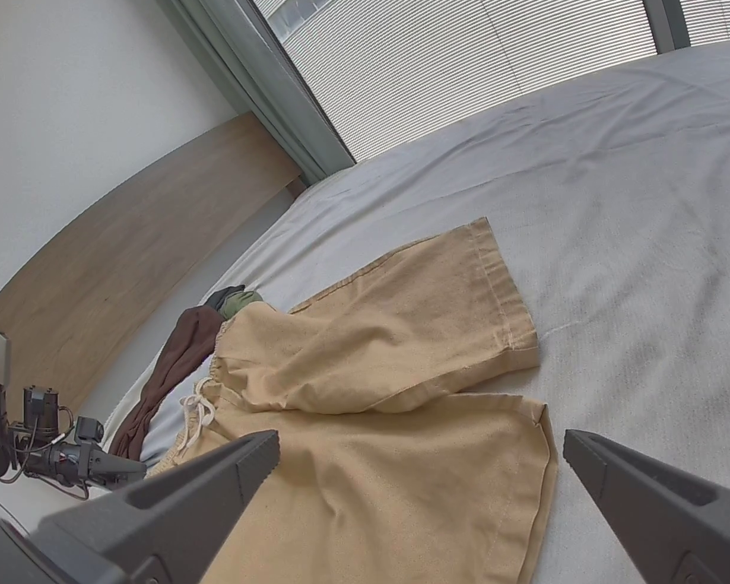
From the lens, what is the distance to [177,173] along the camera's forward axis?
1025mm

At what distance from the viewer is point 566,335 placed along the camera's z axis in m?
0.191

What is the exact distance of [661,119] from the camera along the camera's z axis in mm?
287

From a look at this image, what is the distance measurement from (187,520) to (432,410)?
185mm

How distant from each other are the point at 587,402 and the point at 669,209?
21.2cm

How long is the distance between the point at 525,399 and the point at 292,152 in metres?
1.435

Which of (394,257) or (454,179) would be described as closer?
(394,257)

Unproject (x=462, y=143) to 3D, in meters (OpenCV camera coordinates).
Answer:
(0.227, -0.362, 0.670)

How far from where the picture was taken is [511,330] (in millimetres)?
214

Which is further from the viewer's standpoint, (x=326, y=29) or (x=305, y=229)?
(x=326, y=29)

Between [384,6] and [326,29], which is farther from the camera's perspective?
[326,29]

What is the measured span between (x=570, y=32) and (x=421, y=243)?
1025 mm

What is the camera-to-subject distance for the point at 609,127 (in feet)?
1.156

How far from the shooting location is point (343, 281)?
0.467 meters

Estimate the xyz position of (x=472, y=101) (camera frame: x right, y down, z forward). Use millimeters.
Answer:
(383, -717, 983)

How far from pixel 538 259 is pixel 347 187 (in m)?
0.815

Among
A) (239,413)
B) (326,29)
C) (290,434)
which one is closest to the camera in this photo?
(290,434)

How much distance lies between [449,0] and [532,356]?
3.928 feet

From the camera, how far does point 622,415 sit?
5.17 inches

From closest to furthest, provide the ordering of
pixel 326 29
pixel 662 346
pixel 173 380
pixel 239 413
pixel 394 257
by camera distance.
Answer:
pixel 662 346, pixel 239 413, pixel 394 257, pixel 173 380, pixel 326 29

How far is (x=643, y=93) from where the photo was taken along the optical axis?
1.215 ft

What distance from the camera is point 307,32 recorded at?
1042 mm

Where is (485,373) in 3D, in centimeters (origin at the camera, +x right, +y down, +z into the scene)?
(8.3, 5.8, 20.0)
